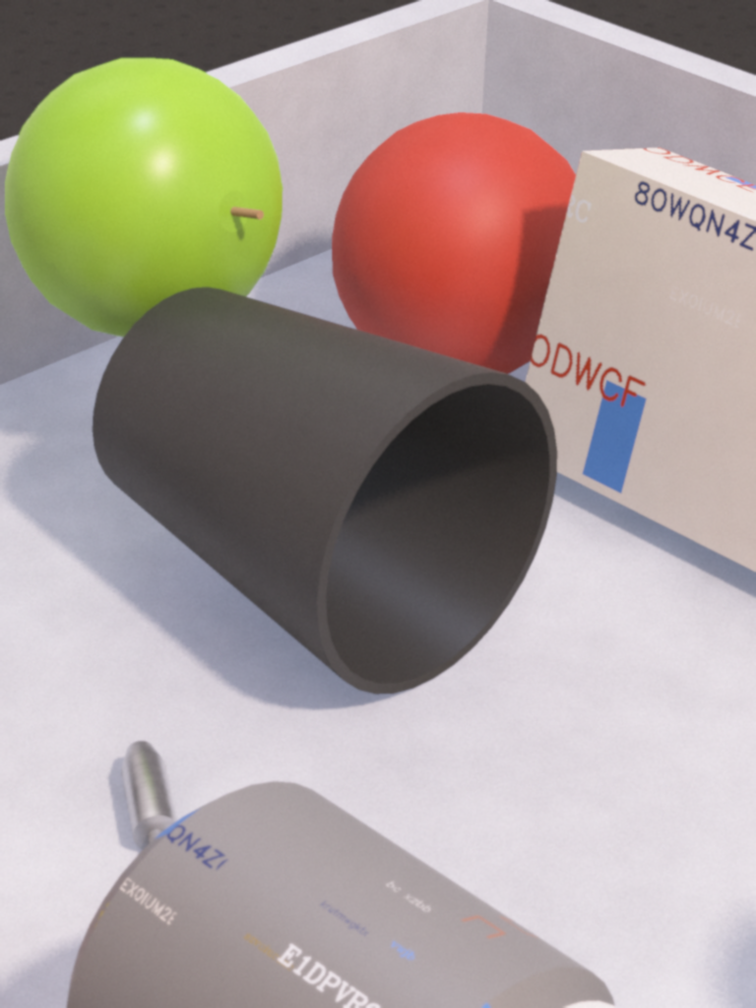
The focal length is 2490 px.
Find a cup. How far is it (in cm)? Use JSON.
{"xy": [291, 455], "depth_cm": 60.1}
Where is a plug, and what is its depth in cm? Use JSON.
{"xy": [147, 792], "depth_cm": 58.3}
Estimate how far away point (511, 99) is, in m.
0.87
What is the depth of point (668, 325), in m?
0.68
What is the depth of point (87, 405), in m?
0.76
